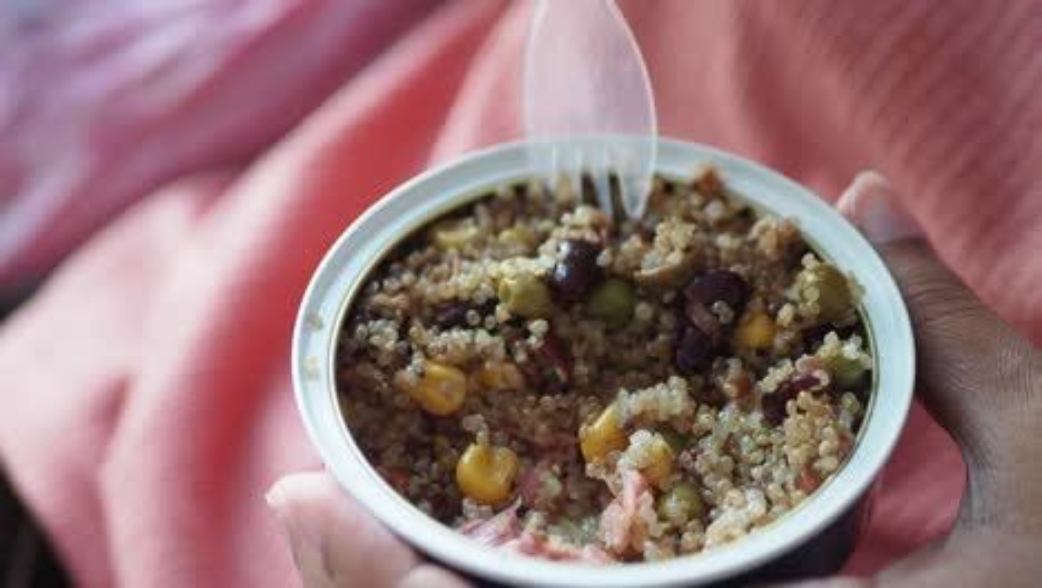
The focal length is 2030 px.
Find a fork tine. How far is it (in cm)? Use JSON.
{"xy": [602, 177], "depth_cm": 30.4}
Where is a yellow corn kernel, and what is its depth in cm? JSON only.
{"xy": [486, 473], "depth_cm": 27.5}
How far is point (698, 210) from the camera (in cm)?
30.0
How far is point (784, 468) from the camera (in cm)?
26.9
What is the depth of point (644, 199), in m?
0.303
